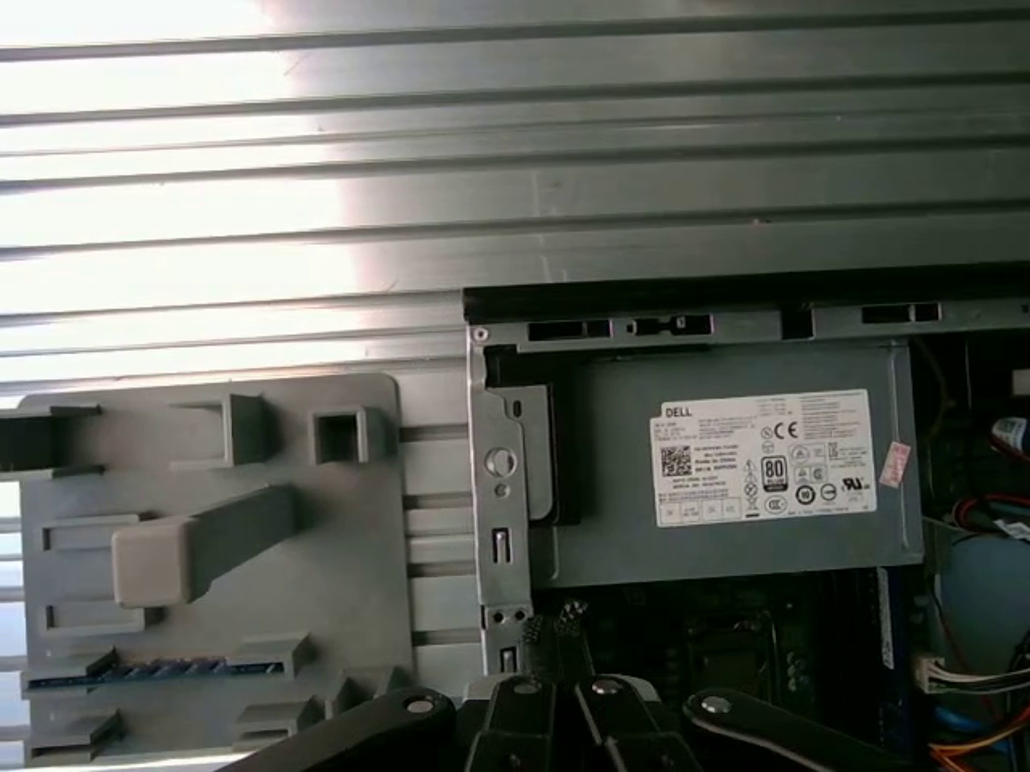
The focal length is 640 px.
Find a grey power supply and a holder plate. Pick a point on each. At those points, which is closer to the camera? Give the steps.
Grey power supply: pixel (725, 467), depth ≈ 21.9 cm
Holder plate: pixel (362, 549), depth ≈ 36.7 cm
Depths: 21.9 < 36.7
Answer: grey power supply
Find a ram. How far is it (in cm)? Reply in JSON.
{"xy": [161, 669], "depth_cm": 35.0}
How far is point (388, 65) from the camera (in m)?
0.382
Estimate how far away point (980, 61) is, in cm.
38.8
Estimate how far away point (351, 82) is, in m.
0.381
